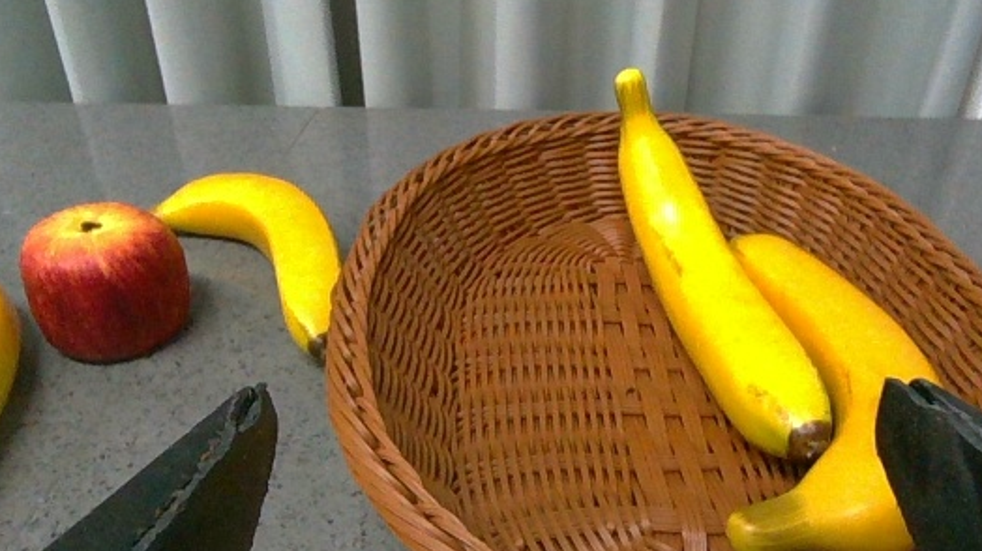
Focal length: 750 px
If the two objects switched spots, which would shift left in the camera's view, the curved banana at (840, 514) or the red apple?
Answer: The curved banana
If the red apple were shoved to the left across the picture, would it head toward the edge or the middle?
Answer: The edge
If this photo were flipped upside down, would the curved banana appear above the red apple?
Answer: Yes
Moving the curved banana away from the photo's centre by pushing: which side is the pusher on, left or right?
Answer: Left
If y increases upward from the bottom of the image, is the y of the red apple minus the y of the curved banana negative or positive?
Answer: Positive
